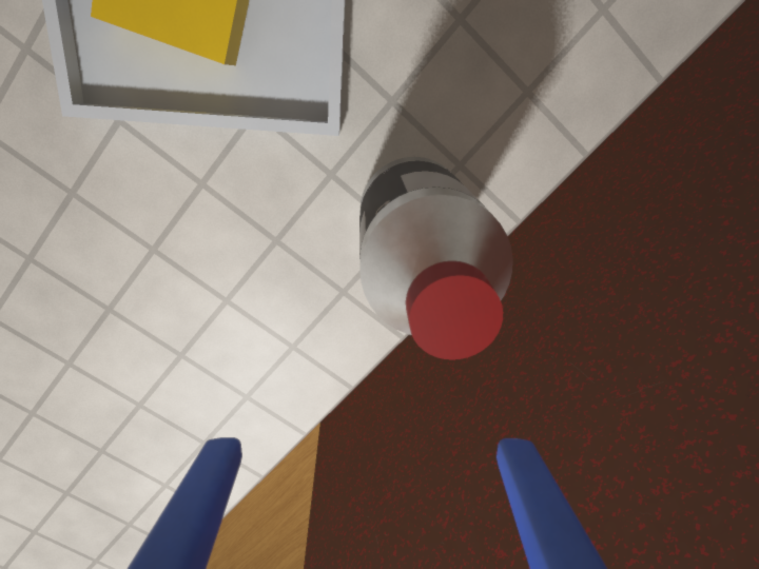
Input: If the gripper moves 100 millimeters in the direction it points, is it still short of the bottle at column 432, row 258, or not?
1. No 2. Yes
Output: 1
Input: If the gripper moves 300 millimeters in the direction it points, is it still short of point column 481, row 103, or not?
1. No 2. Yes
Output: 1
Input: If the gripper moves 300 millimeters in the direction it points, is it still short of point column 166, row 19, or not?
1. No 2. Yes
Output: 1
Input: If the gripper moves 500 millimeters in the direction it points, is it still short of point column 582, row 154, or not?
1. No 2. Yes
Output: 1
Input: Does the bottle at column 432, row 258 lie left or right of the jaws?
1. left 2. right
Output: 2
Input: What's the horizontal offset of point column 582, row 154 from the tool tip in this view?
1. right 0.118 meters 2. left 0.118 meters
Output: 1
